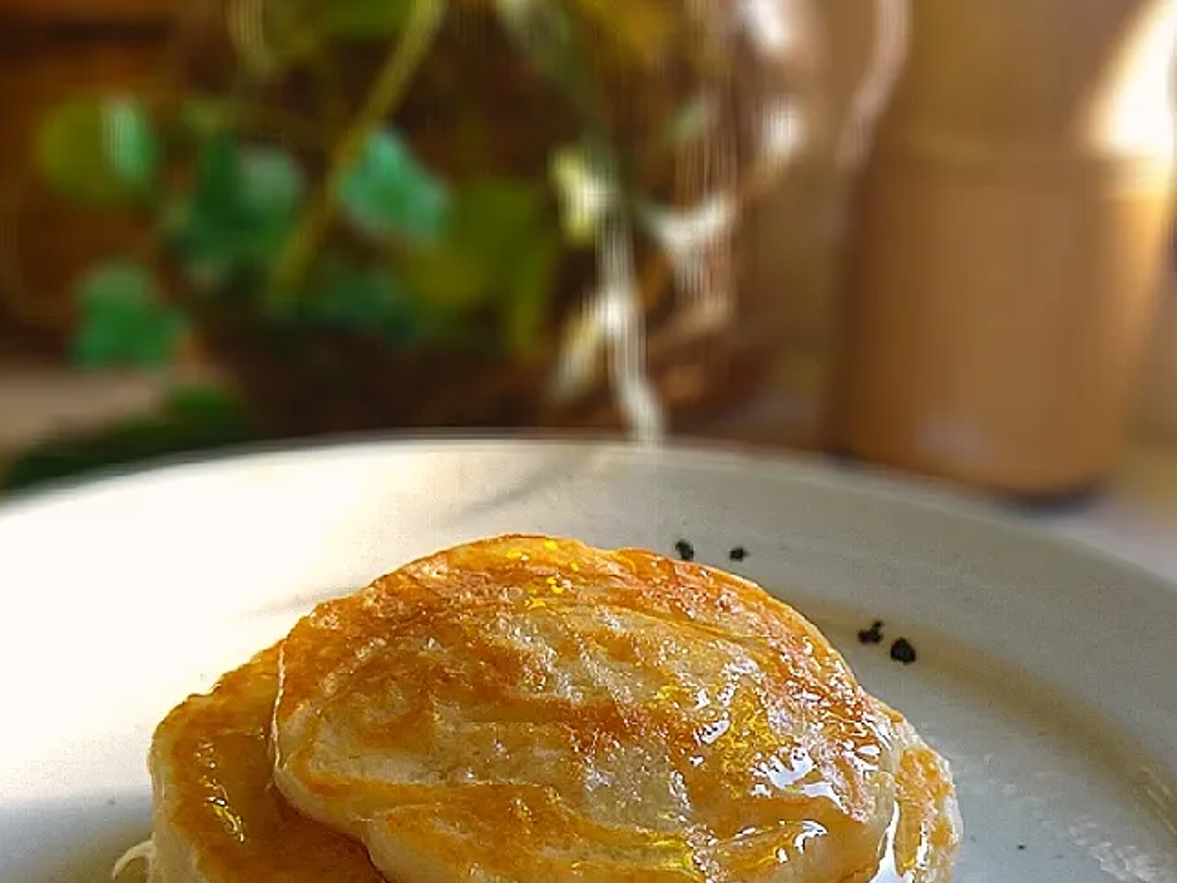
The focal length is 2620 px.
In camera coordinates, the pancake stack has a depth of 36 centimetres.
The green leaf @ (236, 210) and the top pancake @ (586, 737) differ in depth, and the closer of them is the top pancake.
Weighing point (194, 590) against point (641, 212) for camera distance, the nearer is point (194, 590).
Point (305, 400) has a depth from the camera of 61 centimetres.
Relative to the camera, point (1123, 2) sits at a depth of 56 centimetres.
